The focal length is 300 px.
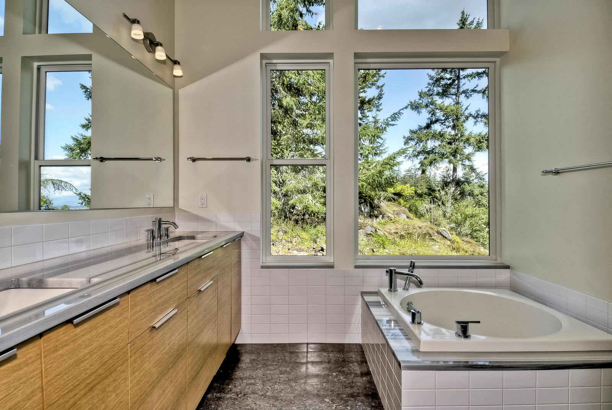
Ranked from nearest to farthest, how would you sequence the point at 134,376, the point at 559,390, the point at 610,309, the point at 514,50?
the point at 134,376 < the point at 559,390 < the point at 610,309 < the point at 514,50

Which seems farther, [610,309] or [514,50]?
[514,50]

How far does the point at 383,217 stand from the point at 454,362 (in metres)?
1.32

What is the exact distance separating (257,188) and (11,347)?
184cm

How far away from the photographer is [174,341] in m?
1.18

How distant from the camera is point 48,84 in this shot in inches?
48.3

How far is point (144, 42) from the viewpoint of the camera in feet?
6.48

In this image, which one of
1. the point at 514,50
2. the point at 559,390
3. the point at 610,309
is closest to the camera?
the point at 559,390

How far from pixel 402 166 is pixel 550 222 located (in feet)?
3.35

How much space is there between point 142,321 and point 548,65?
2.55 metres

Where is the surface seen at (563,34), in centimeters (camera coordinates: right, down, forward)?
(152, -101, 176)

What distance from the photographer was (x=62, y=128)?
1305 mm

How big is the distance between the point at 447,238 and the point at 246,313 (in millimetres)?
1724

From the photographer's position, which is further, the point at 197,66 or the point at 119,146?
the point at 197,66

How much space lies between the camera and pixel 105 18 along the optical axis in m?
1.64

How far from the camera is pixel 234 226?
2346mm

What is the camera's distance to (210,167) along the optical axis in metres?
2.35

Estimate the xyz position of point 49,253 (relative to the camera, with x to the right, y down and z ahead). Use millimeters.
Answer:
(-1074, 203, 1249)

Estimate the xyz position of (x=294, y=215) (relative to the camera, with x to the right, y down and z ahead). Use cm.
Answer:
(-9, 8, 243)

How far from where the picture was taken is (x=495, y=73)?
7.91ft

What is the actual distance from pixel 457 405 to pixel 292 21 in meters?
2.70

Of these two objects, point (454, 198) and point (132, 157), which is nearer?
point (132, 157)

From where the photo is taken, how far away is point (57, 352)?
0.64 meters
